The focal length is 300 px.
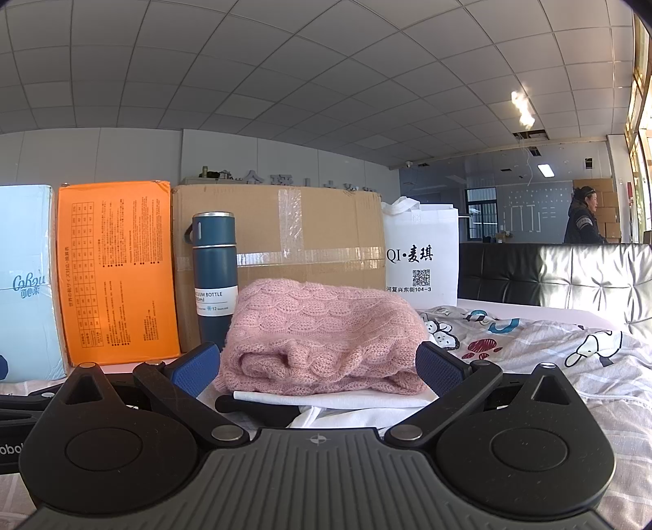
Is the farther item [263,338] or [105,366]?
[105,366]

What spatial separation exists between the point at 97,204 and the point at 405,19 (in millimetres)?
2305

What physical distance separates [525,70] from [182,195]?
119.43 inches

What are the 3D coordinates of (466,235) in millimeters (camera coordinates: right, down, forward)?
(2870, -696, 5295)

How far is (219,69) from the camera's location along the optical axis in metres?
2.194

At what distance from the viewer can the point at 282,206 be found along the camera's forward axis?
1.734 ft

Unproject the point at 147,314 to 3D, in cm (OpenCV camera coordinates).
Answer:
(-26.1, 6.5, 41.9)

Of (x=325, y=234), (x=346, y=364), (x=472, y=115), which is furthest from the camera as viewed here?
(x=472, y=115)

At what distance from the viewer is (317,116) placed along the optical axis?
340.3cm

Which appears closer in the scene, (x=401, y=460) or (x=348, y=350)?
(x=401, y=460)

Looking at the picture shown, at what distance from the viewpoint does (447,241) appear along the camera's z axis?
68.0 centimetres

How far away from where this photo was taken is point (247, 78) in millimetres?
2419

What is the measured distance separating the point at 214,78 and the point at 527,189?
5530 millimetres

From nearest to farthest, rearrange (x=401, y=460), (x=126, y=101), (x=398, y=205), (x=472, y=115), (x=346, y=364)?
(x=401, y=460)
(x=346, y=364)
(x=398, y=205)
(x=126, y=101)
(x=472, y=115)

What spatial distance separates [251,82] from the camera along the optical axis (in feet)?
8.238

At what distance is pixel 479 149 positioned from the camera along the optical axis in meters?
4.097

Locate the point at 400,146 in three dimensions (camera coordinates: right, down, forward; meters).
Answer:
(1.323, -1.967, 4.347)

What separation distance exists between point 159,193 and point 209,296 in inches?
7.27

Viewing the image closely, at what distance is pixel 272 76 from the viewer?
243.0cm

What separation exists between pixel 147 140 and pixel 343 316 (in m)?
3.874

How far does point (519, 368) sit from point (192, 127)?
13.312 ft

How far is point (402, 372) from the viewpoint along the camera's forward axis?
0.256 meters

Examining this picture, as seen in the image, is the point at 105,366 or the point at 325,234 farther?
the point at 325,234
